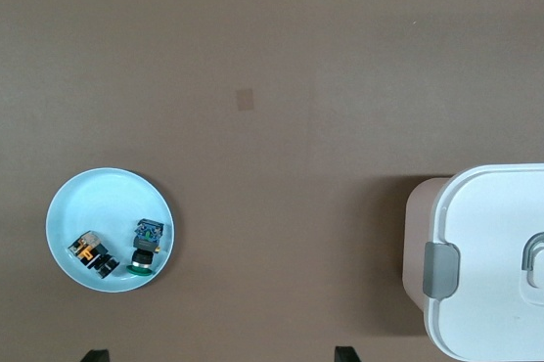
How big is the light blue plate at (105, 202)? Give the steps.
Physical size ≈ 18.2 cm
Edges: (46, 230), (173, 230)
Size in the image = 173 − 46 = 127 px
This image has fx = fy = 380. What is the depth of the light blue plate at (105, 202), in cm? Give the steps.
Depth = focal length × physical size / size in the image = 380 × 18.2 / 127 = 54.5 cm
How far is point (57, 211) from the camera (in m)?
0.545
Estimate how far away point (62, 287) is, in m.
0.575
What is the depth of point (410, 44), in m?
0.535
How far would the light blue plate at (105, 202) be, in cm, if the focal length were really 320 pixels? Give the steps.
Depth = focal length × physical size / size in the image = 320 × 18.2 / 127 = 45.9 cm
